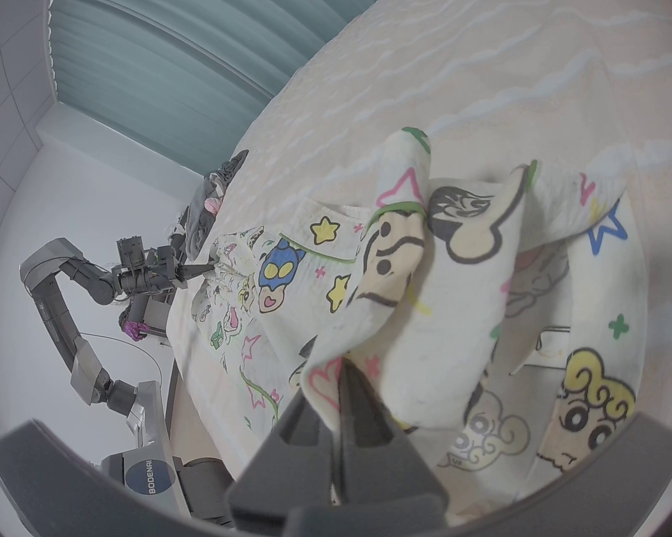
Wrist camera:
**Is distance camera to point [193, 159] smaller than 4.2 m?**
Yes.

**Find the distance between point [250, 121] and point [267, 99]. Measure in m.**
0.30 m.

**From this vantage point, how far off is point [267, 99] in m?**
1.31 m.

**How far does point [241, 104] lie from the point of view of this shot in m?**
1.36 m.

